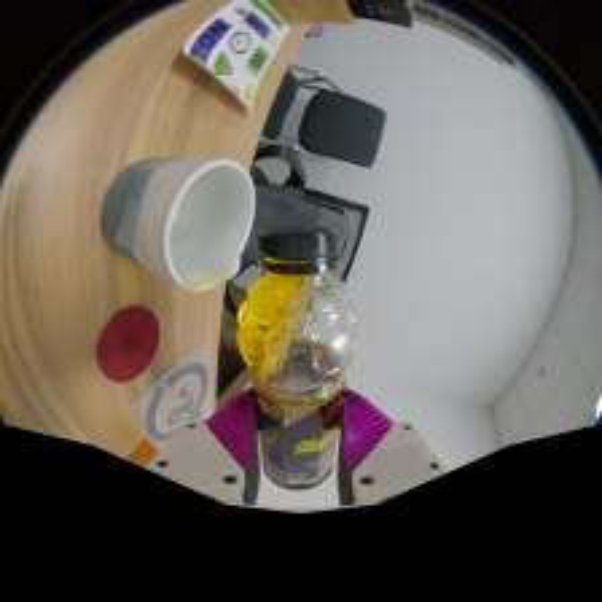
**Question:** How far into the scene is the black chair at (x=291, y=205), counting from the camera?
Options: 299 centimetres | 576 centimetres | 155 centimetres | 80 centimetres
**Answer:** 80 centimetres

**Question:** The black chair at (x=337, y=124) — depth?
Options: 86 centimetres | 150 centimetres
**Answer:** 86 centimetres

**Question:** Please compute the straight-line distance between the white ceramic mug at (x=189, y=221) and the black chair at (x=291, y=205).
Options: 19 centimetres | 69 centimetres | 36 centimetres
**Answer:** 69 centimetres

